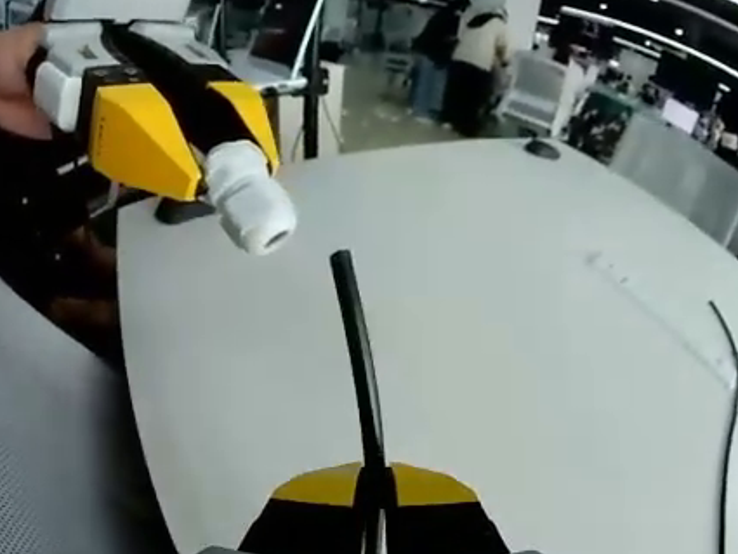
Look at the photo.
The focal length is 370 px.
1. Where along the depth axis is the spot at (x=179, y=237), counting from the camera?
16.9 in
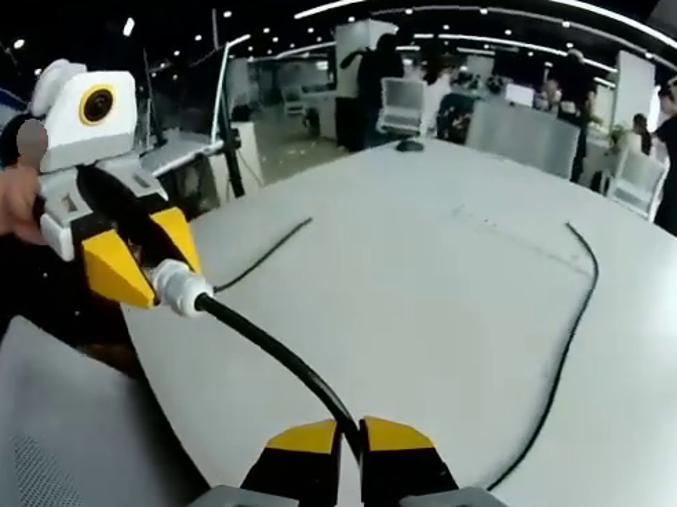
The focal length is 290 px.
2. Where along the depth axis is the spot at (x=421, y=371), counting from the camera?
10.8 in
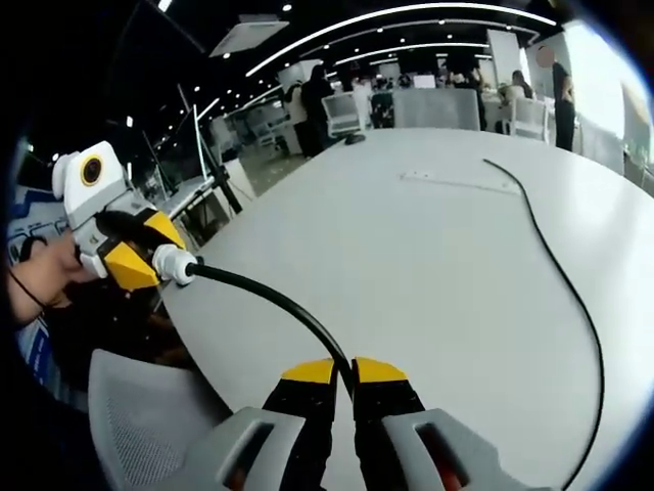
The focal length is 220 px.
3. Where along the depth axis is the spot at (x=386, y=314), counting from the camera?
10.0 in
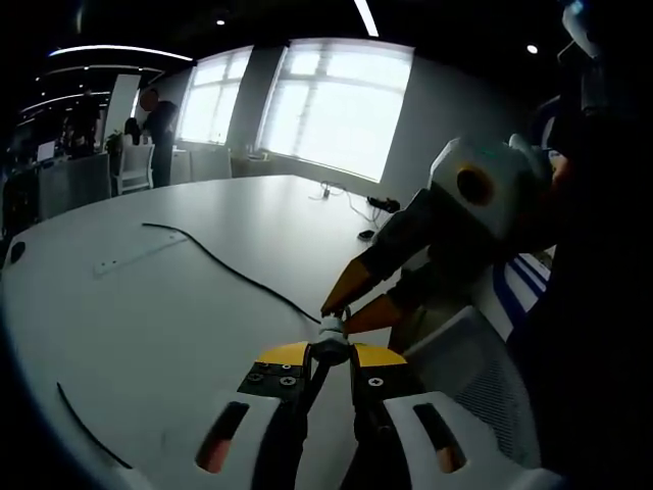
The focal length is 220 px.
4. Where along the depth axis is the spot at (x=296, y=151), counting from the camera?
100.6 in
